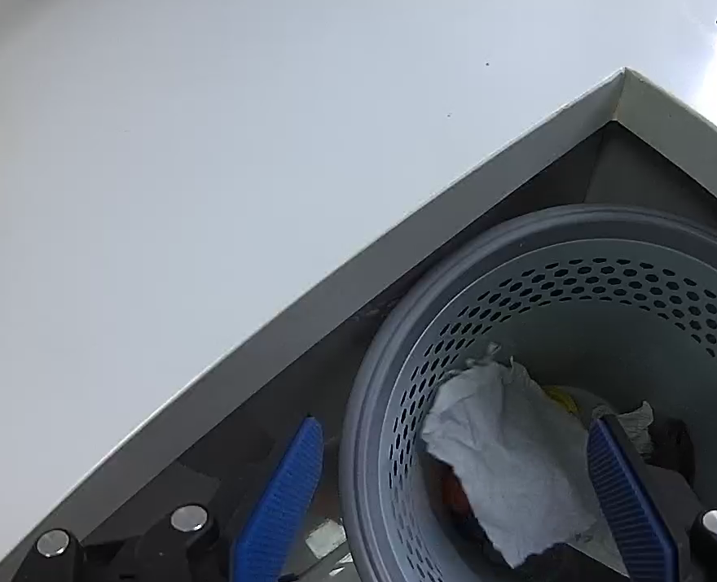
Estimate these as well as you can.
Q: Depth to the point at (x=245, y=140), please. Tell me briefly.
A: The estimated depth of the point at (x=245, y=140) from the camera is 21.6 cm.
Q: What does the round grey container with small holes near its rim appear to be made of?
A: Grey plastic
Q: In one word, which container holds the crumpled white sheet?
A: Bin
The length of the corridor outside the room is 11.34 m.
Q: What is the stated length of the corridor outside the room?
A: 11.34 m
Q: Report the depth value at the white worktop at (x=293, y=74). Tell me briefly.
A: Along the camera's viewing axis, the white worktop at (x=293, y=74) is 23.3 cm out.
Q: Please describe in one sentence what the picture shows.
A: A gripper with two blue fingers is positioned over a round grey bin containing crumpled white material and other items, beside a plain white surface.
